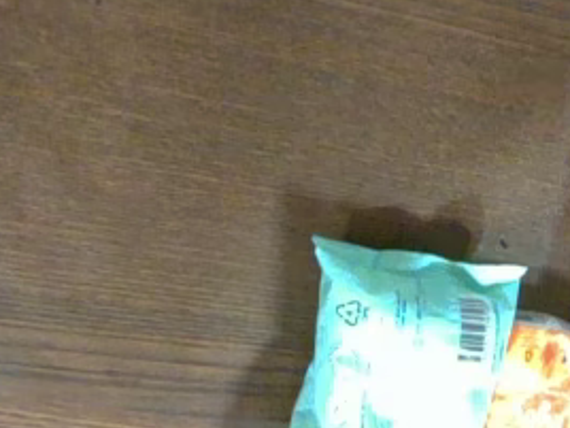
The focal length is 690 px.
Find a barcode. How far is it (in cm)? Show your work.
Position in the image: (473, 309)
Edge pixels: (474, 299), (474, 360)
Size in the image = 360 − 299 = 61 px
Real size ≈ 2.2 cm
Depth = focal length × real size / size in the image = 690 × 2.2 / 61 = 24.9 cm
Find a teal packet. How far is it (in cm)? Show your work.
Position in the image: (415, 307)
Edge pixels: (307, 377), (486, 411)
Size in the image = √((486 − 307)² + (411 − 377)²) = 182 px
Real size ≈ 6.8 cm
Depth = focal length × real size / size in the image = 690 × 6.8 / 182 = 25.8 cm
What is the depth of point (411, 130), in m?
0.276
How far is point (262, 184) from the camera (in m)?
0.271
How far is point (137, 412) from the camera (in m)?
0.274
